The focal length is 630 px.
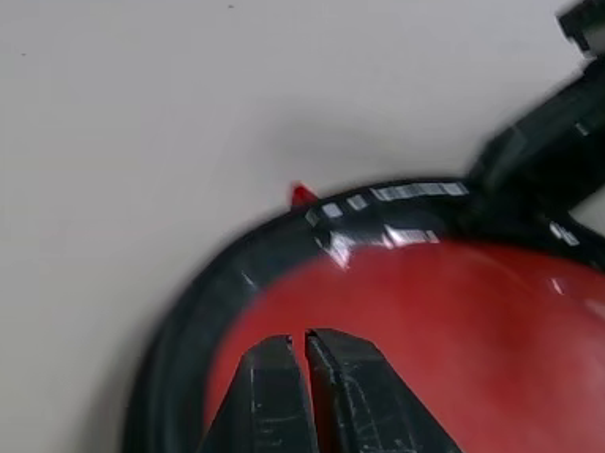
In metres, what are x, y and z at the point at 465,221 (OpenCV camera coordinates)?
(0.052, -0.001, 0.206)

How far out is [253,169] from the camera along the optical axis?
26.4 centimetres

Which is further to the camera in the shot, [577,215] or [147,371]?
[577,215]

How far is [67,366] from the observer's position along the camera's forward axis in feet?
0.529

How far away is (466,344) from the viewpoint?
173 mm

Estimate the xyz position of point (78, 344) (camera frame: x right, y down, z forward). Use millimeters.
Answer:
(-63, 33, 168)

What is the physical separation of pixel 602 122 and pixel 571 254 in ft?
0.135

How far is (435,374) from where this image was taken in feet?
0.532

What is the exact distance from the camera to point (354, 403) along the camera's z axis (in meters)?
0.073

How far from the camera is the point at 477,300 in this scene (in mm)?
186

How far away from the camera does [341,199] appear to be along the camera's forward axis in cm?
21.1

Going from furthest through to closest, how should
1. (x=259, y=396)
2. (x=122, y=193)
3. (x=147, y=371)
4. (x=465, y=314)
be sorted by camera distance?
(x=122, y=193)
(x=465, y=314)
(x=147, y=371)
(x=259, y=396)

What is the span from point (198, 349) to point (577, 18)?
150 mm

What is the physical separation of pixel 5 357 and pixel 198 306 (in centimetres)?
5.5

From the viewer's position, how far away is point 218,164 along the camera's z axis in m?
0.266

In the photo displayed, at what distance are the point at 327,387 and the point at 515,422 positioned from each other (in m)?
0.096

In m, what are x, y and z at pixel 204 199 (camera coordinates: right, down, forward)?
(-0.038, -0.010, 0.241)

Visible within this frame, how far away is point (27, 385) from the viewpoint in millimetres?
155

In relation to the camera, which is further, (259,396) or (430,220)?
(430,220)

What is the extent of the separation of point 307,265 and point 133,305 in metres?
0.054

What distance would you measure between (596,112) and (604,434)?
0.310 ft

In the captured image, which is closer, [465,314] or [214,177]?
[465,314]

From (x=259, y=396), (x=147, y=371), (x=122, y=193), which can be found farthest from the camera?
(x=122, y=193)
